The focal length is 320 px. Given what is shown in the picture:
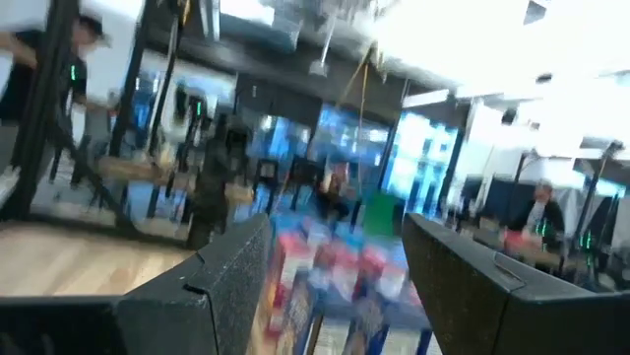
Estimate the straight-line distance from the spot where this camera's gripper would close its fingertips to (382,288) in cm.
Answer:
29.9

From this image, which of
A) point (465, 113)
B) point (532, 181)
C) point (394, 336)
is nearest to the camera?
point (394, 336)

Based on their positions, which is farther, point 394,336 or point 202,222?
point 202,222

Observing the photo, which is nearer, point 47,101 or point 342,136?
point 47,101

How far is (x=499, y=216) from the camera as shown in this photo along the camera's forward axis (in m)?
3.628

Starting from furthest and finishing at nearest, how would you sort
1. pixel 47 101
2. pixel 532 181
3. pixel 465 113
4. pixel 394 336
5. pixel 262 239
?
pixel 465 113 > pixel 532 181 > pixel 47 101 > pixel 394 336 > pixel 262 239

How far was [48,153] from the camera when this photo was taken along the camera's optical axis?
656 mm

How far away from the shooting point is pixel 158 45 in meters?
3.170

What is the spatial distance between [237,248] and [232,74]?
14.264 feet

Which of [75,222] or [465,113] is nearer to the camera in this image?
[75,222]

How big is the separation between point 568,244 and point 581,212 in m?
0.353

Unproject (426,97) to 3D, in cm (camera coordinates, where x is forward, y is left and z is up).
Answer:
(449.8, -160.7, 109.2)

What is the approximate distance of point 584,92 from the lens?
3719mm

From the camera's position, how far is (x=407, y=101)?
4.464 metres

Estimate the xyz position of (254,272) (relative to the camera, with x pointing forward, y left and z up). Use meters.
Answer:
(0.086, 0.016, -0.026)

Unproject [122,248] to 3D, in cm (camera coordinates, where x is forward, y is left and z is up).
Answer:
(64.6, 38.7, -15.1)

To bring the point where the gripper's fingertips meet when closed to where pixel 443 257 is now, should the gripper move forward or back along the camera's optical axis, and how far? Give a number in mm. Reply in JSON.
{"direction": "back", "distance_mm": 30}

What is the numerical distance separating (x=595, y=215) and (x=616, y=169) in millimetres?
578

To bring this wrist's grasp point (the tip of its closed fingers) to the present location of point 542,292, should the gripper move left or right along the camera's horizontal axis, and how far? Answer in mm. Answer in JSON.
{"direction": "right", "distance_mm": 31}

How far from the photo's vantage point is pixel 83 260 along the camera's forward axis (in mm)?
556

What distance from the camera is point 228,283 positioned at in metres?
0.068

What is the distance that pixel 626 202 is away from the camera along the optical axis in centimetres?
297.1

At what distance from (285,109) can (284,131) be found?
0.282 m

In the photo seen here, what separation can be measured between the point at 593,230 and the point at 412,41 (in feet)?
9.067

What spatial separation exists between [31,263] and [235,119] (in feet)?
1.331

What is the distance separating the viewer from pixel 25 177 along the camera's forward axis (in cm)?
62.8

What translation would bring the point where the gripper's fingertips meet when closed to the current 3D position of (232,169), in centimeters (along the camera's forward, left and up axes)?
(49.0, 16.0, 2.9)
